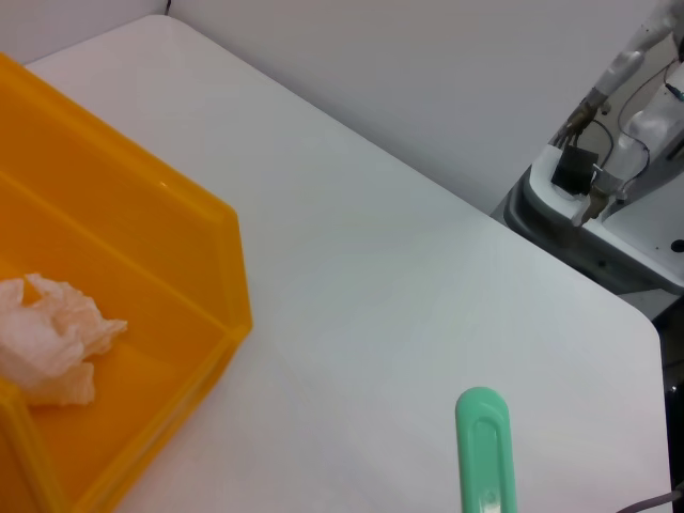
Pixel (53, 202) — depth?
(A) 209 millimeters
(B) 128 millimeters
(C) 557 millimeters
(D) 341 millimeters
(D) 341 millimeters
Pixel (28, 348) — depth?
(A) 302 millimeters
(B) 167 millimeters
(A) 302 millimeters
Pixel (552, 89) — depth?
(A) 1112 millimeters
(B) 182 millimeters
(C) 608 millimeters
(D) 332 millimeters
(C) 608 millimeters
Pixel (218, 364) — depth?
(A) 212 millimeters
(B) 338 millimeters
(B) 338 millimeters
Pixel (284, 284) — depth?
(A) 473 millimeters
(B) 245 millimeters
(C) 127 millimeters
(A) 473 millimeters
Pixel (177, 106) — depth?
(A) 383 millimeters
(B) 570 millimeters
(B) 570 millimeters
